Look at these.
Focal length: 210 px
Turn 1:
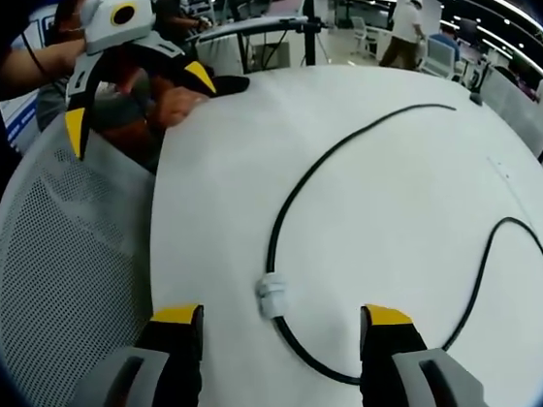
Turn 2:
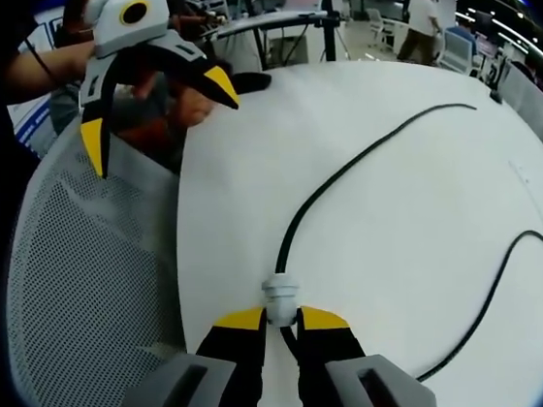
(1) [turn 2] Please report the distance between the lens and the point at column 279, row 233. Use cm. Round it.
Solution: The point at column 279, row 233 sits about 19 centimeters away.
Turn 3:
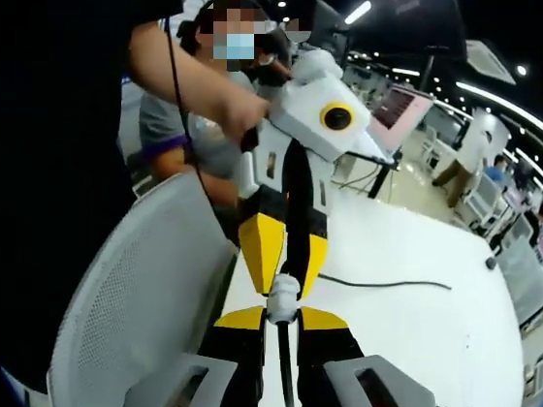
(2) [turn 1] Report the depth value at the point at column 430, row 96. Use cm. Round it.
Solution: I'd estimate 38 centimeters.
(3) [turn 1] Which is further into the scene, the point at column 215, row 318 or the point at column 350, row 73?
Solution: The point at column 350, row 73, by depth.
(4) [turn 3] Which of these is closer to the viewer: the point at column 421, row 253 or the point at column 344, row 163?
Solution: That's the point at column 421, row 253.
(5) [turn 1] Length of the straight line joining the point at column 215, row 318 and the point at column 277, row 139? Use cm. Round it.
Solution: My estimate is 23 centimeters.
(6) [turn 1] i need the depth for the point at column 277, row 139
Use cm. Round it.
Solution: Approximately 27 centimeters.
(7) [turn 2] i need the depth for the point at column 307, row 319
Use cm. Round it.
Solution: About 9 centimeters from the camera.
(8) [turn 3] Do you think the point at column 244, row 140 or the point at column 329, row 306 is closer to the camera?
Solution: Should be the point at column 244, row 140.
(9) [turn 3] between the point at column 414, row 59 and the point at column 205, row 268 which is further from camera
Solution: The point at column 414, row 59 is farther.
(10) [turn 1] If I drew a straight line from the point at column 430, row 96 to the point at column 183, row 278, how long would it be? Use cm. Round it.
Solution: Just about 67 centimeters.
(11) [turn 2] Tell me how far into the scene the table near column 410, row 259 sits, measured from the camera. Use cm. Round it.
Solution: 15 centimeters or so.
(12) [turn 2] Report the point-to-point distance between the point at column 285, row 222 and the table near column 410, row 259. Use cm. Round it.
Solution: About 13 centimeters, straight-line.
